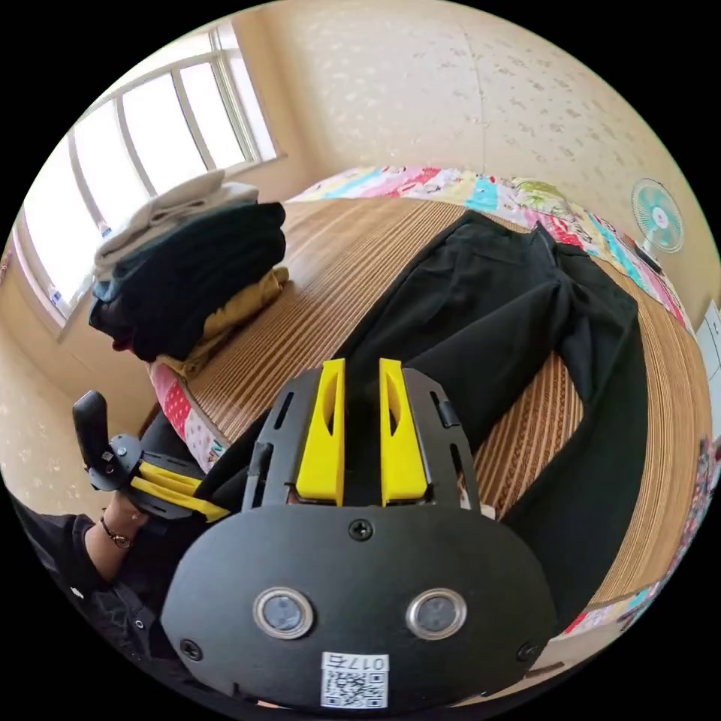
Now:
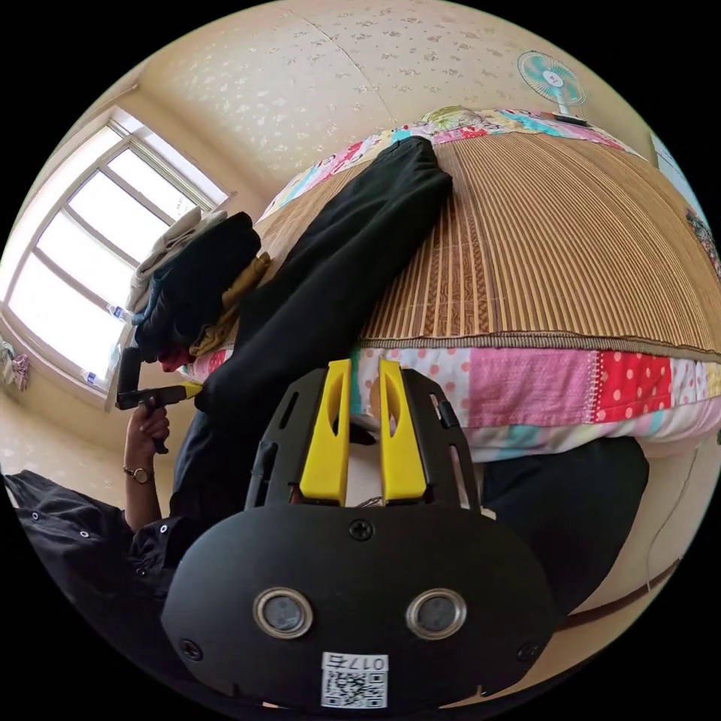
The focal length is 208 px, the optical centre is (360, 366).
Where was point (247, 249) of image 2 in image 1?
[262, 260]
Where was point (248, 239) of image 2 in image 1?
[270, 243]
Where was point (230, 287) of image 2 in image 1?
[222, 308]
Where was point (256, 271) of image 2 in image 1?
[263, 297]
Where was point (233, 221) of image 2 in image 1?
[260, 210]
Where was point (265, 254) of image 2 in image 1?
[284, 270]
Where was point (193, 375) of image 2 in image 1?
[148, 380]
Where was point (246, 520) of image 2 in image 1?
on the gripper
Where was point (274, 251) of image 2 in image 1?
[298, 268]
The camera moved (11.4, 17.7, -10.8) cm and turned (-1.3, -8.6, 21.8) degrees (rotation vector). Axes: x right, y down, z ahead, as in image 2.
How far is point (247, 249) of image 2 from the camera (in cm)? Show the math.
Same point in image 1: (262, 260)
Lens distortion: too large to triangulate
Estimated depth ≈ 45.5 cm
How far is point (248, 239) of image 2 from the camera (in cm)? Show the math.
Same point in image 1: (270, 243)
Lens distortion: too large to triangulate
Estimated depth ≈ 45.2 cm
